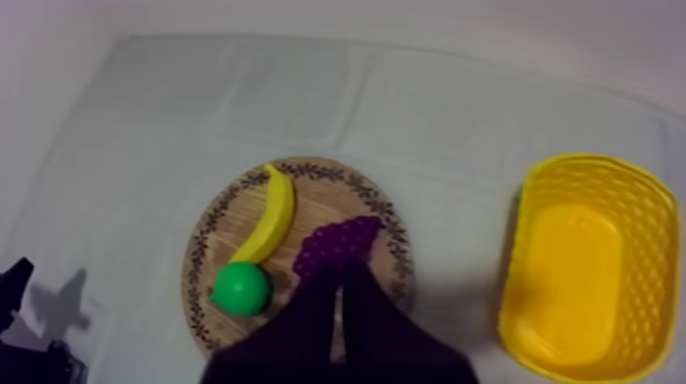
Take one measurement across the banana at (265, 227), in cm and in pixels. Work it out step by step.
Physical size ≈ 11.8 cm
Edge pixels: (252, 262), (285, 174)
Size in pixels = √((285 - 252)² + (262 - 174)²) = 94 px
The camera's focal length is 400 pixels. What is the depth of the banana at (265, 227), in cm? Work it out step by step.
Depth = focal length × physical size / size in pixels = 400 × 11.8 / 94 = 50.2 cm
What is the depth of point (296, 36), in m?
0.652
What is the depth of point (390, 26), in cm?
57.1
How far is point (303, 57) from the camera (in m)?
0.625
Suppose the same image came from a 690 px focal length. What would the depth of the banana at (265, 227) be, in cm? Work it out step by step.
Depth = focal length × physical size / size in pixels = 690 × 11.8 / 94 = 86.6 cm
